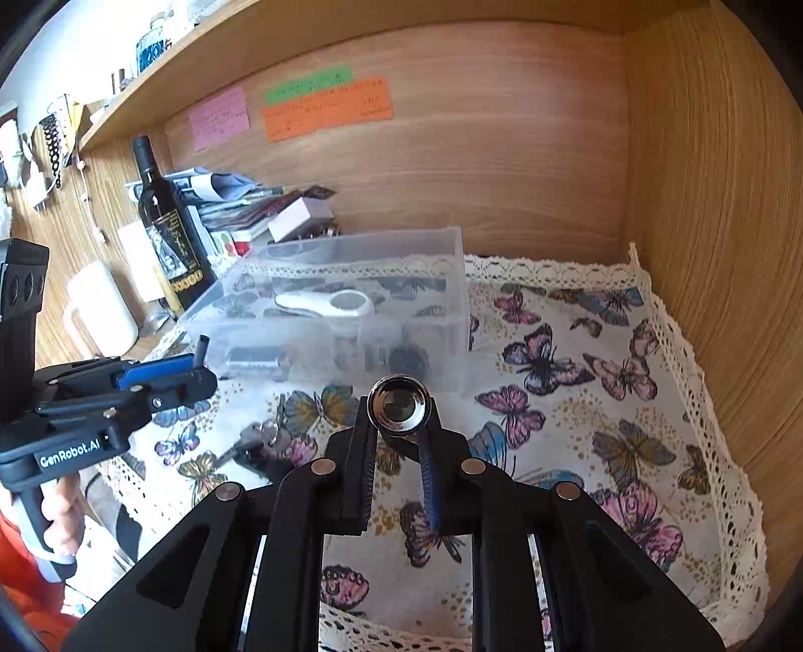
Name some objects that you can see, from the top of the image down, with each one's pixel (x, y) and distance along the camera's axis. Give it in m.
green sticky note: [328, 78]; 0.312 m
orange sticky note: [358, 101]; 0.331 m
pink sticky note: [224, 116]; 0.370 m
small white box: [300, 214]; 0.389 m
dark wine bottle: [175, 241]; 0.337 m
white plastic tool: [352, 303]; 0.286 m
clear plastic box: [357, 310]; 0.276 m

